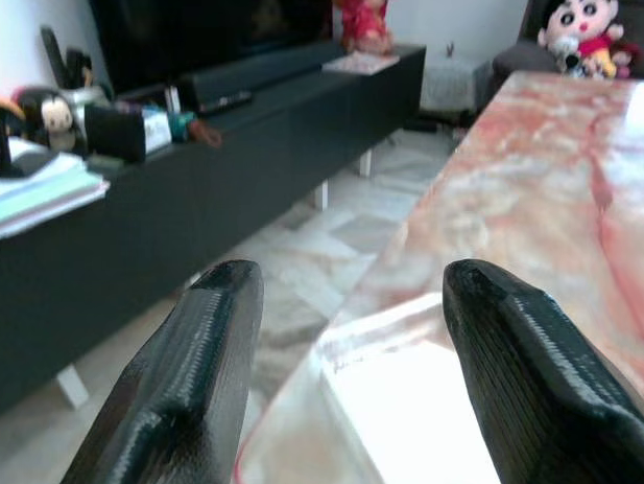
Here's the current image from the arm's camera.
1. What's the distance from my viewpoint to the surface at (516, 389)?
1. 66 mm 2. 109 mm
1
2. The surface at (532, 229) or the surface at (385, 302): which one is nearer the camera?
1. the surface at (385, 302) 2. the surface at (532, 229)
1
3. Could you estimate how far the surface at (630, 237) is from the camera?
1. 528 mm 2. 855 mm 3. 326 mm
3
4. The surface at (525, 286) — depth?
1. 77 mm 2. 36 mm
1
